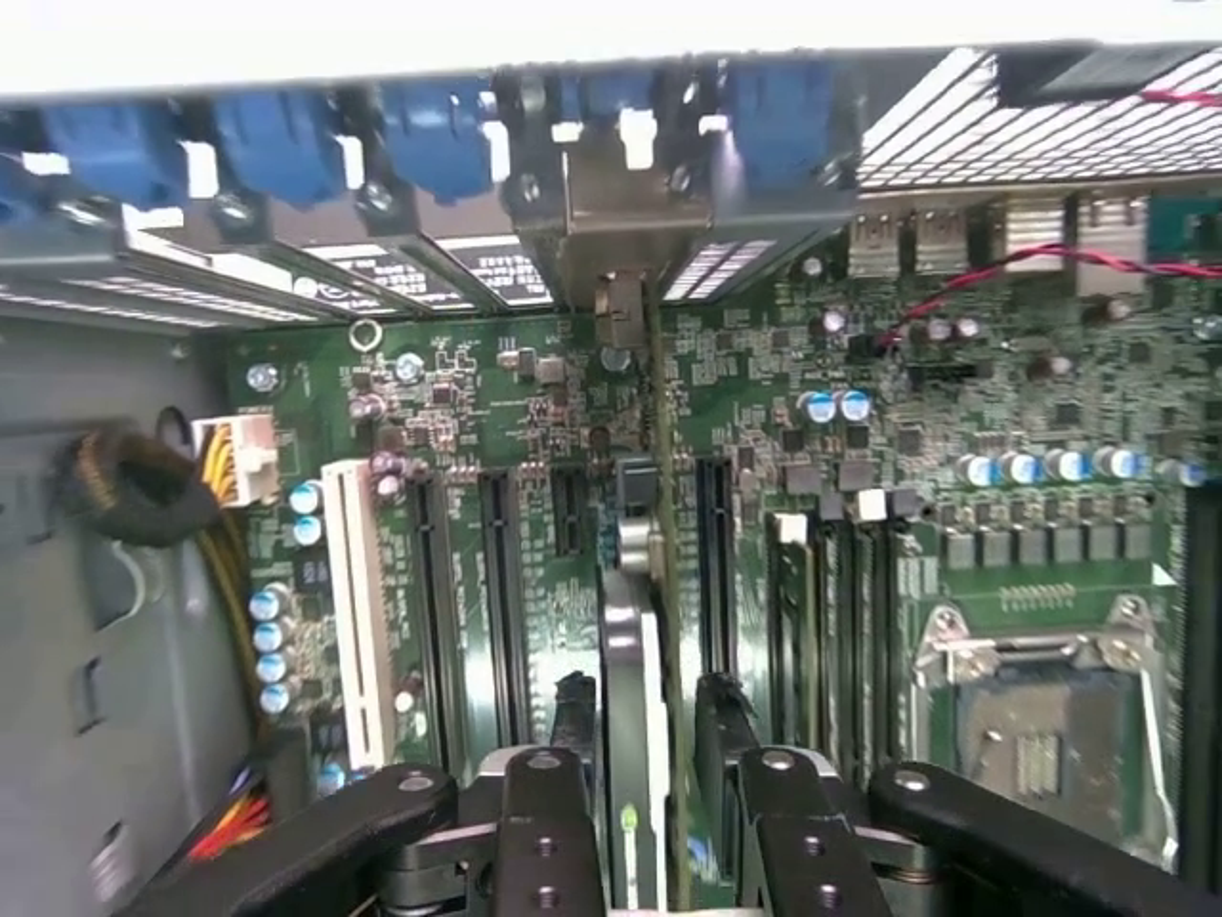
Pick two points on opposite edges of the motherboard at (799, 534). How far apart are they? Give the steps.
Physical size ≈ 26.6 cm
Edges: (279, 488), (1182, 568)
Apparent size = √((1182 - 279)² + (568 - 488)²) = 907 px
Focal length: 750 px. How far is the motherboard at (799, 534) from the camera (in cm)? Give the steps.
Depth = focal length × physical size / apparent size = 750 × 26.6 / 907 = 22.0 cm
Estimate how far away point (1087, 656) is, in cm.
22.1
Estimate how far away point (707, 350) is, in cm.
21.3
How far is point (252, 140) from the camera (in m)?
0.089
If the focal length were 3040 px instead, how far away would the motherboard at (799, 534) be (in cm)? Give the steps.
Depth = focal length × physical size / apparent size = 3040 × 26.6 / 907 = 89.2 cm
